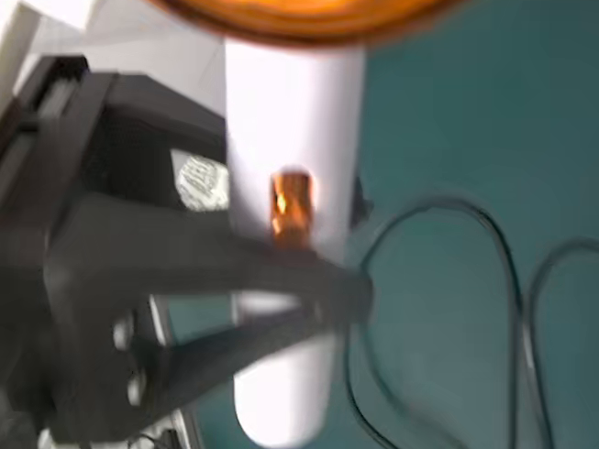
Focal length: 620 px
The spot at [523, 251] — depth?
0.361 meters or so.

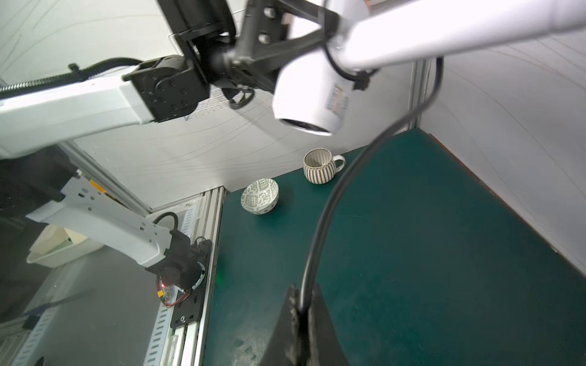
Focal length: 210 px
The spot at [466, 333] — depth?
0.356 meters or so.

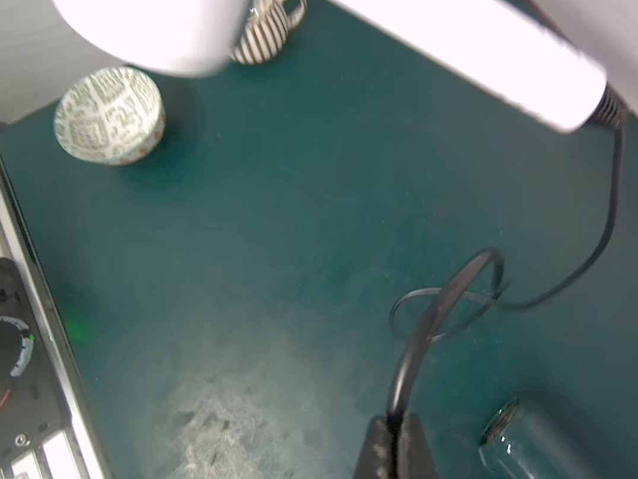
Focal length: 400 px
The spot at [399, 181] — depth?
0.501 meters or so.

